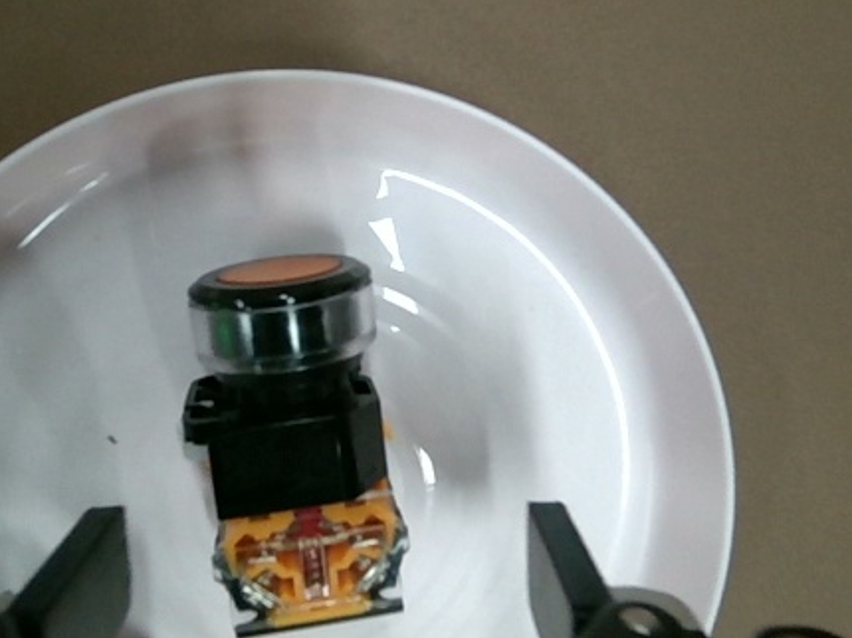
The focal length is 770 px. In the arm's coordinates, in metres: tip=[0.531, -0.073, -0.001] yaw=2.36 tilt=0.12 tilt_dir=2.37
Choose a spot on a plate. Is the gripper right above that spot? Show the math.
Plate: pixel (18, 363)
Spot straight below the gripper: (326, 525)
Offset right in the image ≈ -0.062 m
Offset up in the image ≈ 0.037 m
Image right, in the arm's axes = (cos(yaw), sin(yaw)) = (cos(2.36), sin(2.36)) = (-0.710, 0.704)
Image up, in the arm's axes = (-sin(yaw), cos(yaw)) = (-0.704, -0.710)
Move = offset right · image right + offset up · image up = -0.062 · (-0.710, 0.704) + 0.037 · (-0.704, -0.710) = (0.018, -0.070) m
Goal = tip + move = (0.531, -0.073) + (0.018, -0.070) = (0.549, -0.143) m
Length of the move = √(0.018² + (-0.070)²) = 0.072 m
Lined up (within 0.02 m)? 0.072 ≥ 0.02, so no
